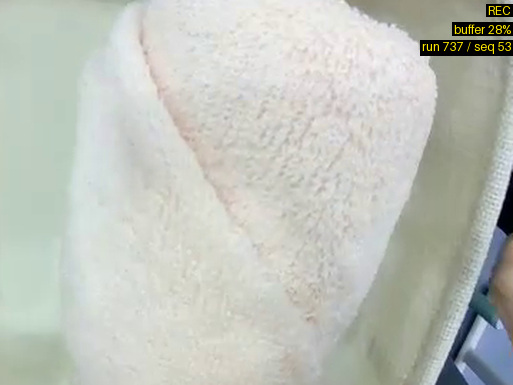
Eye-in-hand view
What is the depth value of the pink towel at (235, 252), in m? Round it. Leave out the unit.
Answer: 0.08
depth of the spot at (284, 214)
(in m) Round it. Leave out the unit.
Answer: 0.08
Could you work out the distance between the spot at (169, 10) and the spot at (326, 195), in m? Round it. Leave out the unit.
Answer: 0.04
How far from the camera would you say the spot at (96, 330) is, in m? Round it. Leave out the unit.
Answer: 0.09
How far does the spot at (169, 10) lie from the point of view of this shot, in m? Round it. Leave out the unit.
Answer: 0.08
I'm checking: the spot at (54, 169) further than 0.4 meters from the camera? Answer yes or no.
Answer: no
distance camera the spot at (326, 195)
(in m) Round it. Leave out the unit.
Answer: 0.08
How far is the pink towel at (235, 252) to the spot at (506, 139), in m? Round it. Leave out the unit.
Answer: 0.10
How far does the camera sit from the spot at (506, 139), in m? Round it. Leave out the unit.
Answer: 0.14
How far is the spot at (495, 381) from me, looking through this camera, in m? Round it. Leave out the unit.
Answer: 1.43
